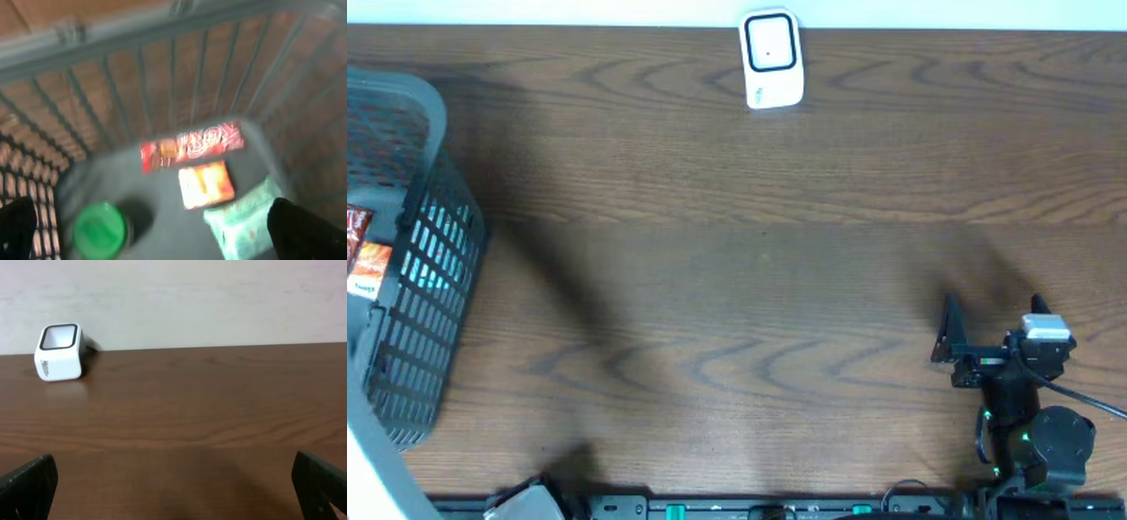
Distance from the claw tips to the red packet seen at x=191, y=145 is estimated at 0.320 metres.
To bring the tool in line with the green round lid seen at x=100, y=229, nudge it left.
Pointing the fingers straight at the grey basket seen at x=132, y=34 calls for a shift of 0.015 metres to the left and 0.047 metres up.
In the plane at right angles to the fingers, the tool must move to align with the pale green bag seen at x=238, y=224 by 0.123 metres to the right and 0.200 metres down.
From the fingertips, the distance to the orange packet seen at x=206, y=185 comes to 0.289 metres.
